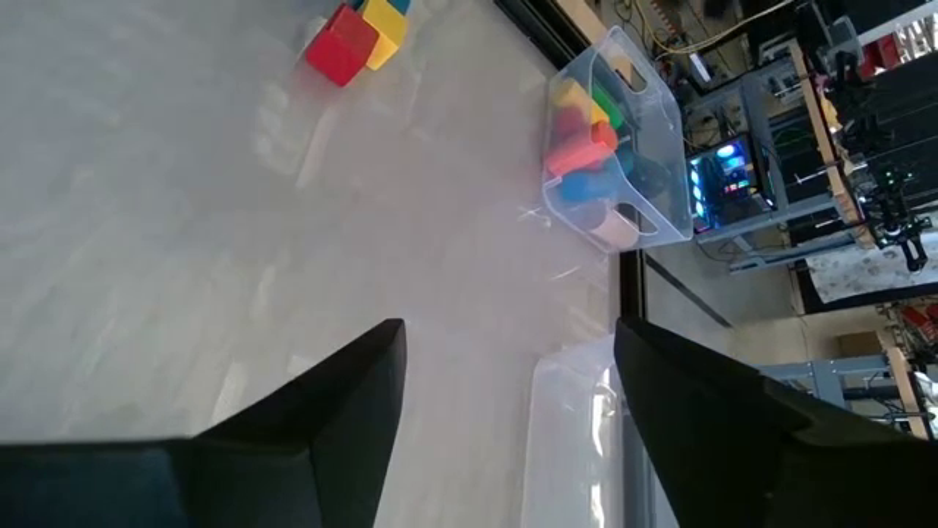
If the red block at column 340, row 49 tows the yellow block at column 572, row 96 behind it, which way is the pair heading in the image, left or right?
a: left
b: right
a: left
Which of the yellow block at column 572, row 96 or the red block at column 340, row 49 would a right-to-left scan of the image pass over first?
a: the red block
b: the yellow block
b: the yellow block
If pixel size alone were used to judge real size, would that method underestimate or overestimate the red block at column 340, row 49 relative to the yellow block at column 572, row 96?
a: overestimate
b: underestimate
a: overestimate
